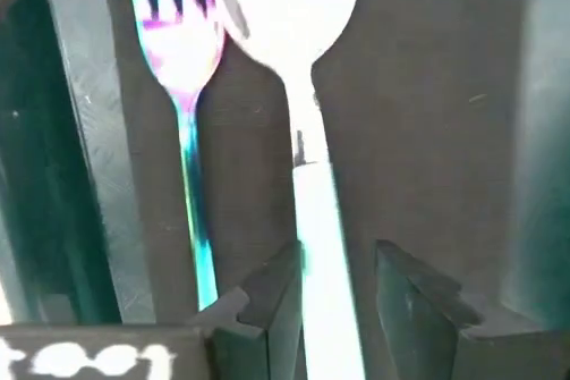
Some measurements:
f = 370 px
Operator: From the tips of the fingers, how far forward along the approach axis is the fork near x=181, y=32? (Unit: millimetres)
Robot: Roughly 17 millimetres ahead of the tips.
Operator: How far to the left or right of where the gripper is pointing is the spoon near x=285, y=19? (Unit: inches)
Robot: Maybe 0.7 inches to the left.
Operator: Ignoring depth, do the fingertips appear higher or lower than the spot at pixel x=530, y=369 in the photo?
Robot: The fingertips are higher in the photo.
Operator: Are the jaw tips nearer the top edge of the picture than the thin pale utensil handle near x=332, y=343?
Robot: Yes.
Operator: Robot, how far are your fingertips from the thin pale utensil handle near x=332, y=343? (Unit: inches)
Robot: That's about 1.4 inches.
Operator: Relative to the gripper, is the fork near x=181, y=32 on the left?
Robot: yes
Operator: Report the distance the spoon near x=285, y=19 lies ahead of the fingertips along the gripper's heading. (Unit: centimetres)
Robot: Something like 1.8 centimetres.
